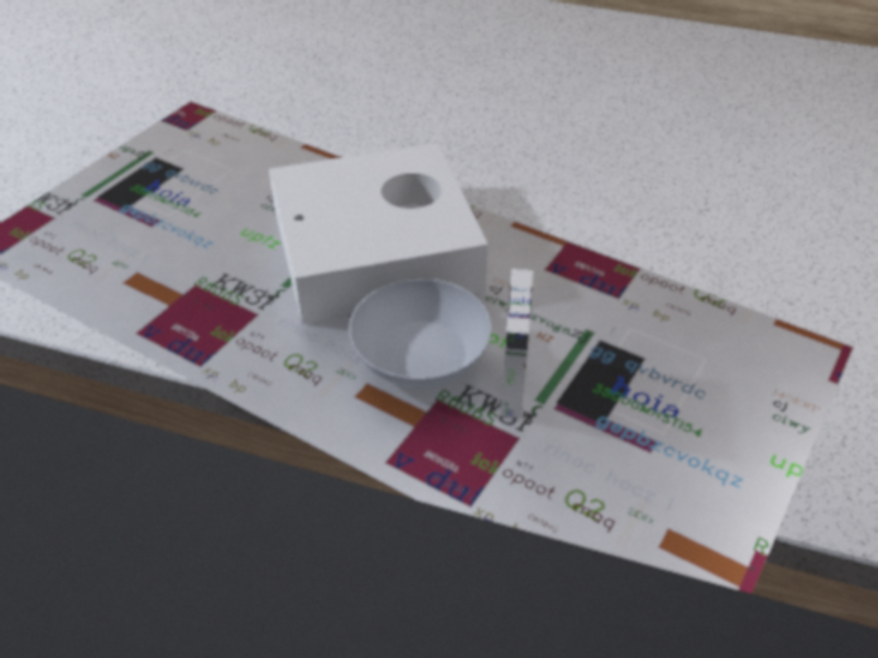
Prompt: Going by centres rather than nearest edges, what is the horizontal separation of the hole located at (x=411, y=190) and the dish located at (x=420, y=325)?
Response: 0.139 metres

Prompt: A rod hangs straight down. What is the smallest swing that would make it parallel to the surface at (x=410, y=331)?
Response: 89 deg

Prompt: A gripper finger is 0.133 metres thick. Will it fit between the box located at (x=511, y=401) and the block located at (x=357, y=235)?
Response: no

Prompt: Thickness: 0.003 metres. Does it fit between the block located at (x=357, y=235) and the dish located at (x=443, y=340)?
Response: yes

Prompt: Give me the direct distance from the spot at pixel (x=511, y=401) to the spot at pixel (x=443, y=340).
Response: 0.087 metres

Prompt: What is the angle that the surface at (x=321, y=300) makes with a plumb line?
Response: 0 deg

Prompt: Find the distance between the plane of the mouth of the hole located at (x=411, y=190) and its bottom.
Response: 0.033 metres

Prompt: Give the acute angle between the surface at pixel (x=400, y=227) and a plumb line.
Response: 90 deg

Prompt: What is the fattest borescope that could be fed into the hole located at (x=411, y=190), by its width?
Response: 0.049 metres

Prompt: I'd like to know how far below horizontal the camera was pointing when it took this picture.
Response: 45 deg

